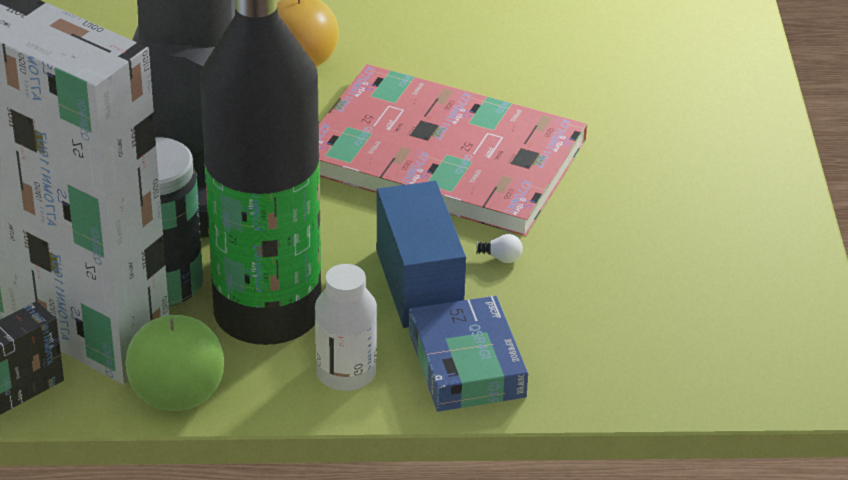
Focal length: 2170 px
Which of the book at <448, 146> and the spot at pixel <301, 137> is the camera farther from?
The book at <448, 146>

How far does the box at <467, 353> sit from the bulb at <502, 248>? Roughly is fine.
14 centimeters

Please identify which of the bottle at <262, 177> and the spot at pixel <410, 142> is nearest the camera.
The bottle at <262, 177>

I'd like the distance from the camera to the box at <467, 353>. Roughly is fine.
169 centimeters

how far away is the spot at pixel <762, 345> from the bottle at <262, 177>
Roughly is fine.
43 centimeters

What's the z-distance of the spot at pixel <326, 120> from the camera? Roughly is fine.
193 centimeters

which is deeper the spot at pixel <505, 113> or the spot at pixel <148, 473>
The spot at pixel <148, 473>

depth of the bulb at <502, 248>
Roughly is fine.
180 centimeters

